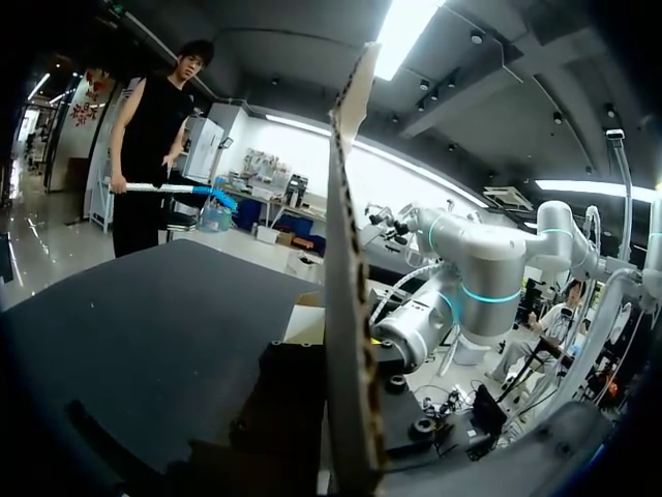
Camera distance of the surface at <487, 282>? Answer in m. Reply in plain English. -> The depth of the surface at <487, 282> is 0.25 meters.
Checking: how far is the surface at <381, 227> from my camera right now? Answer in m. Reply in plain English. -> In camera coordinates, the surface at <381, 227> has a depth of 2.16 meters.
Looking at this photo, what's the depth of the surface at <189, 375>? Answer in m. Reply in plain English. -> In camera coordinates, the surface at <189, 375> has a depth of 0.20 meters.
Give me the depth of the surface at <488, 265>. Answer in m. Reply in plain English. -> The surface at <488, 265> sits 0.25 meters from the camera.
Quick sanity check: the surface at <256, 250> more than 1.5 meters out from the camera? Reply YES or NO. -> YES
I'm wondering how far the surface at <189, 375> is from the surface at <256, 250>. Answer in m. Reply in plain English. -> A straight line from the surface at <256, 250> to the surface at <189, 375> would be 3.34 meters long.
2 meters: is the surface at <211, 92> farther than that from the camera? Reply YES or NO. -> YES
